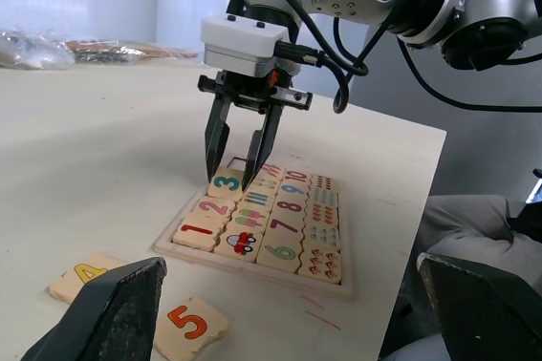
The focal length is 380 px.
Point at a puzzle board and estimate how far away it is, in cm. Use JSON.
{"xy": [280, 231], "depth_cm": 27.5}
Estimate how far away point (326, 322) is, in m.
0.21
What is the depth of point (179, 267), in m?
0.22
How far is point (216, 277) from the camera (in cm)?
22.2
